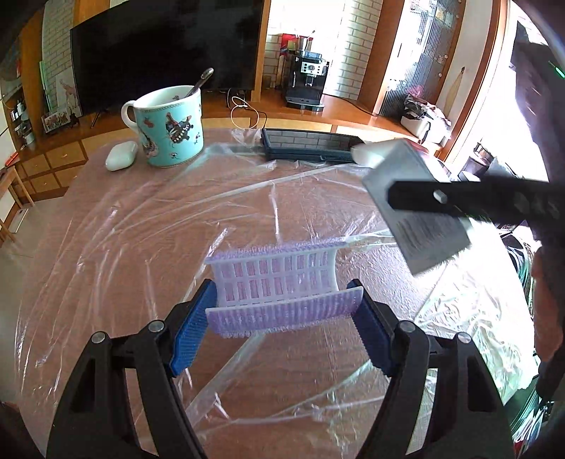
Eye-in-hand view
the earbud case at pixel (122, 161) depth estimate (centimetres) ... 21.7
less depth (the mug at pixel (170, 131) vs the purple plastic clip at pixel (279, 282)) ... purple plastic clip
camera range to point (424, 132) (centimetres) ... 114.6
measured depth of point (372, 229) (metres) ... 0.207
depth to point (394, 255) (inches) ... 7.5
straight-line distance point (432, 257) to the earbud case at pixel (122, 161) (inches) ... 13.1
